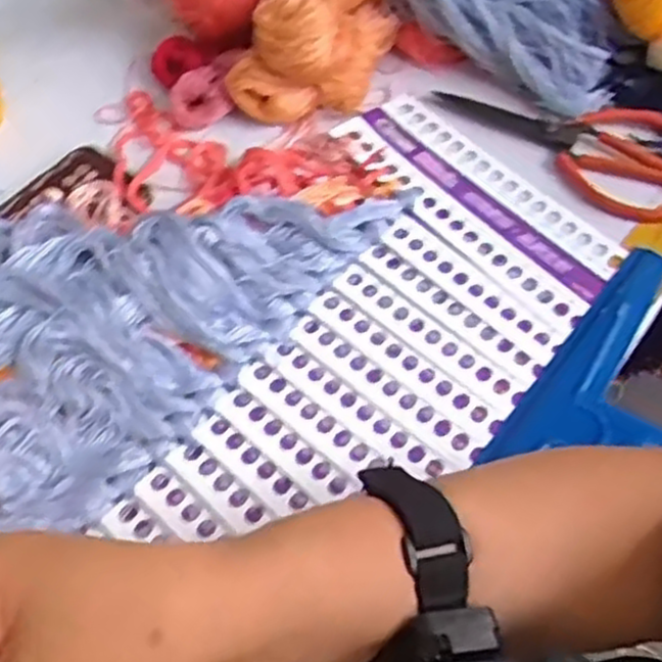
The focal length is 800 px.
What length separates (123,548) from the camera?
26.9cm

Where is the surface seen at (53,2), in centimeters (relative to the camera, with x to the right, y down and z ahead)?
(-25.4, -30.0, 71.3)

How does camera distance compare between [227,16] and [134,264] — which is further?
[227,16]

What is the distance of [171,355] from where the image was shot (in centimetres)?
49.2

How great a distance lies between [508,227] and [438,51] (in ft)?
0.557

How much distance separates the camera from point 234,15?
0.604 meters

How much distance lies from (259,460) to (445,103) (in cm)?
32.3

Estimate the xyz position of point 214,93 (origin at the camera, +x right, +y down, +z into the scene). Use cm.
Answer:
(-9.0, -18.3, 60.7)

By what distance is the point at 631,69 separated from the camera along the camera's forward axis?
0.632 meters

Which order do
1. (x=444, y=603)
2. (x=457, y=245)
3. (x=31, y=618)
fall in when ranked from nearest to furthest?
(x=31, y=618), (x=444, y=603), (x=457, y=245)

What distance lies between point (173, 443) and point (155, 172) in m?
0.223

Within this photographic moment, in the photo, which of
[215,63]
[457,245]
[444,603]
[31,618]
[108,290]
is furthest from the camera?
[215,63]

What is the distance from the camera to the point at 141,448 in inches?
18.39

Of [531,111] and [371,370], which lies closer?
[371,370]

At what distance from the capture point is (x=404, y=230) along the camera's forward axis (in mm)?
560

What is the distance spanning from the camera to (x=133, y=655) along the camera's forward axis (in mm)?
246

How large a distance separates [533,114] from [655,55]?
0.366 ft

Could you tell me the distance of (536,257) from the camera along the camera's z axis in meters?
0.551

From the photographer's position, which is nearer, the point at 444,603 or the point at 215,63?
the point at 444,603

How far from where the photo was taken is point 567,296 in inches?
20.89

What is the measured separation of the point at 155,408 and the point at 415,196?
0.773 feet

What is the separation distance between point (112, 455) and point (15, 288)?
118 mm

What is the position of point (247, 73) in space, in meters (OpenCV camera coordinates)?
(-0.062, -0.193, 0.588)
